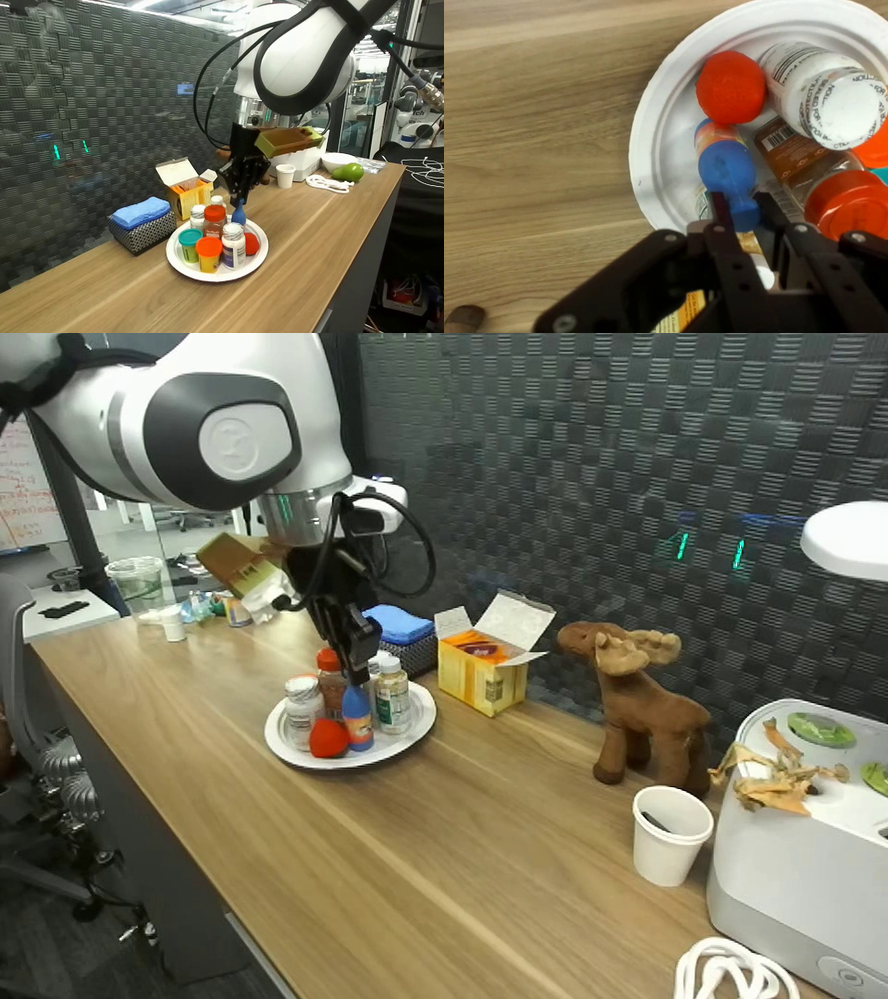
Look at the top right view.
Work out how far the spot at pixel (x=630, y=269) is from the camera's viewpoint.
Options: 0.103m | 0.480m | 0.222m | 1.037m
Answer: 0.103m
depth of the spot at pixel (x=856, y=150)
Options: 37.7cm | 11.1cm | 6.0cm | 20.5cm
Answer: 20.5cm
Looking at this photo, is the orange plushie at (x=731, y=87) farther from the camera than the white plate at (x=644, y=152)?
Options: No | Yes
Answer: No
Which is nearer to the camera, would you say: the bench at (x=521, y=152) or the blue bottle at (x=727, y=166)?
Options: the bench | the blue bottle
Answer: the blue bottle
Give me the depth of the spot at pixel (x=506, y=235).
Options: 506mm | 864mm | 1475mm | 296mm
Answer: 296mm
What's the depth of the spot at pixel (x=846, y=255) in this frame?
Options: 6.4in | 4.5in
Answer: 4.5in
